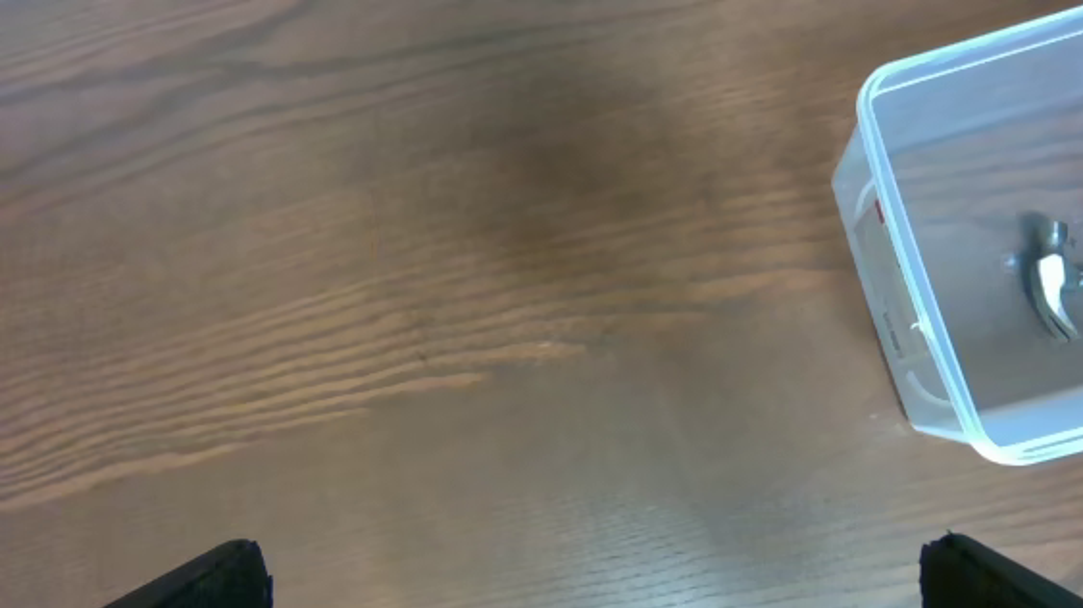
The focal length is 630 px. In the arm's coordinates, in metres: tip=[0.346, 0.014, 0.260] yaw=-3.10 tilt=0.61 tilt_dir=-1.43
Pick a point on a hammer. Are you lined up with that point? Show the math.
Hammer: at (1053, 276)
Where the gripper would land if lowered vertically: (646, 476)
Error right in the image ≈ 0.234 m
Error up in the image ≈ 0.116 m
Image right, in the arm's axes = (cos(yaw), sin(yaw)) = (cos(-3.10), sin(-3.10)) = (-0.999, -0.042)
Image up, in the arm's axes = (-sin(yaw), cos(yaw)) = (0.042, -0.999)
Move = error right · image right + error up · image up = 0.234 · (-0.999, -0.042) + 0.116 · (0.042, -0.999) = (-0.229, -0.126) m
Target = tip + move = (0.346, 0.014) + (-0.229, -0.126) = (0.117, -0.112) m
Length of the move = √((-0.229)² + (-0.126)²) = 0.261 m
Lined up (within 0.02 m)? 0.261 ≥ 0.02, so no
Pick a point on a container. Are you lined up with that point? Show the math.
Container: at (1058, 118)
Where the gripper would land if lowered vertically: (646, 476)
Error right in the image ≈ 0.246 m
Error up in the image ≈ 0.214 m
Image right, in the arm's axes = (cos(yaw), sin(yaw)) = (cos(-3.10), sin(-3.10)) = (-0.999, -0.042)
Image up, in the arm's axes = (-sin(yaw), cos(yaw)) = (0.042, -0.999)
Move = error right · image right + error up · image up = 0.246 · (-0.999, -0.042) + 0.214 · (0.042, -0.999) = (-0.237, -0.224) m
Target = tip + move = (0.346, 0.014) + (-0.237, -0.224) = (0.109, -0.210) m
Length of the move = √((-0.237)² + (-0.224)²) = 0.326 m
Lined up (within 0.02 m)? 0.326 ≥ 0.02, so no
